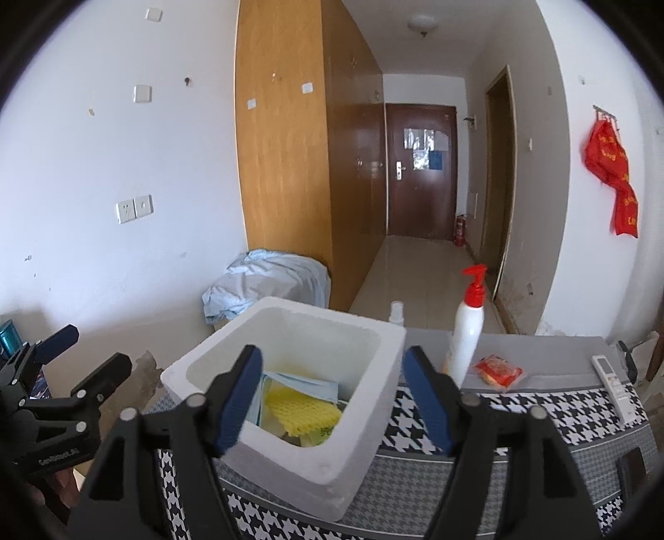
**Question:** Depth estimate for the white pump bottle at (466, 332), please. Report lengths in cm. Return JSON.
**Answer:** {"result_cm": 29.5}

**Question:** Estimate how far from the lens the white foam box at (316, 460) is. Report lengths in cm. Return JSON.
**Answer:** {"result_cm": 12.6}

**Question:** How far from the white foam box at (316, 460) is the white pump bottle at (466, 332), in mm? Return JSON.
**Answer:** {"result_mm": 254}

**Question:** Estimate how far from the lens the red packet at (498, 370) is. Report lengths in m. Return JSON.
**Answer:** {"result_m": 0.338}

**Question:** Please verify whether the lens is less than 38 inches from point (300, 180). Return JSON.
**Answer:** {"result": false}

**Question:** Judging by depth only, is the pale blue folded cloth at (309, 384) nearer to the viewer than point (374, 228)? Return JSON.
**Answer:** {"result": true}

